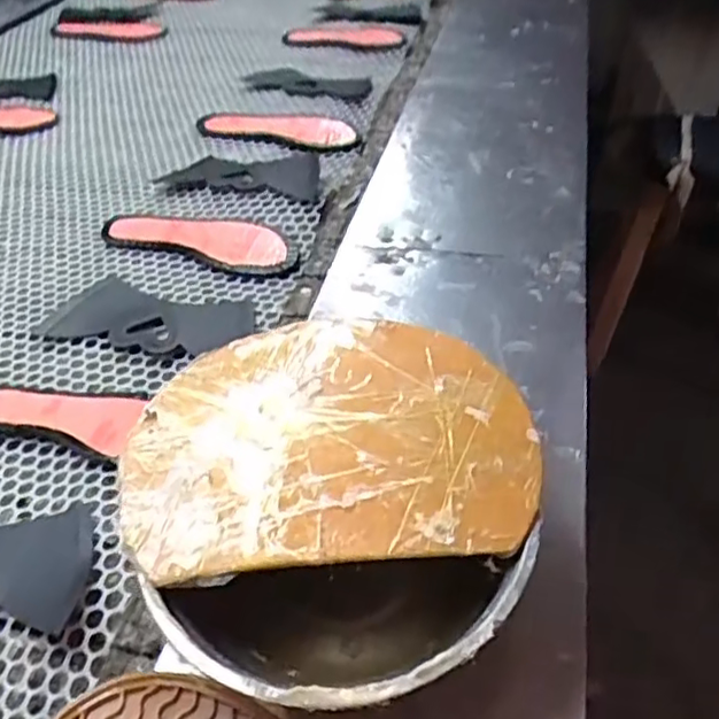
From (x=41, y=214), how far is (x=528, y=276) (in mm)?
578

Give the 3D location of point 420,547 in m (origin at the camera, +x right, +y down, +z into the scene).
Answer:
(0.032, 0.099, 0.368)

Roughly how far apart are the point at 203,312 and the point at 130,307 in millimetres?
76

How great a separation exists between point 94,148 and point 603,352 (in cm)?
93.2

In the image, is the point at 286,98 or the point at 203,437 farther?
the point at 286,98

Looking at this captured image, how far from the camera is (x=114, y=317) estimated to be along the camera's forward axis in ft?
2.241

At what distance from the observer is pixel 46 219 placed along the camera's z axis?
830mm

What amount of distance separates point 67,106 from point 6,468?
77.0cm

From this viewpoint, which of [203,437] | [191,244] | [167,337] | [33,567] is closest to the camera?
[203,437]

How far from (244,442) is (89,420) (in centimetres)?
20.5

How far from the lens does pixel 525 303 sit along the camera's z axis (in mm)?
623

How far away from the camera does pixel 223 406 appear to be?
45.3 cm

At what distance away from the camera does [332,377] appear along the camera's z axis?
1.516 ft

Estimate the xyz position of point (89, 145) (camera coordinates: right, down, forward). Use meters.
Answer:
(-0.386, -0.306, 1.000)

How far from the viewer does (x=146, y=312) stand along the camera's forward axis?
682mm

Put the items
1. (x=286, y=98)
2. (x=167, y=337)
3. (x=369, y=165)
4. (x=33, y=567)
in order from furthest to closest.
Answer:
(x=286, y=98), (x=369, y=165), (x=167, y=337), (x=33, y=567)

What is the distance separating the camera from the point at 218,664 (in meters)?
0.336

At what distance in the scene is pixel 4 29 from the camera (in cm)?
136.2

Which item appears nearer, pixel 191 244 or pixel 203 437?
pixel 203 437

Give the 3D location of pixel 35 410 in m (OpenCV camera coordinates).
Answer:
(-0.271, 0.043, 0.586)

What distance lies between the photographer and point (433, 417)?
1.406 ft

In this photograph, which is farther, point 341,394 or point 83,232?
point 83,232

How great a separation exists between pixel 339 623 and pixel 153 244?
20.06 inches
